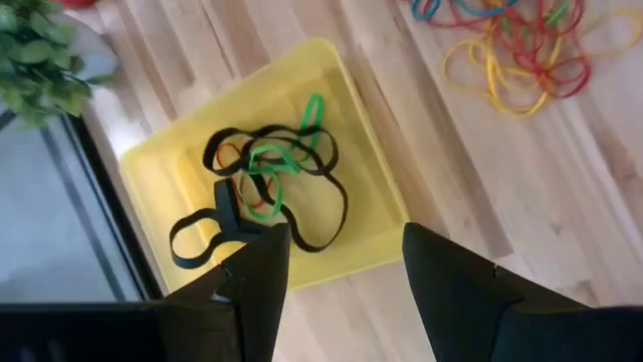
> Check the distance from my fingertips to the plant at (43, 91). (Unit: centimetres) Leave out the unit.
36.5
> What's the remaining forward stroke to the yellow bin at (168, 180)? (Unit: centimetres) Leave out the unit.
26.8
> Say whether the arm needs to shift left or right to align with the yellow bin at (168, 180).
left
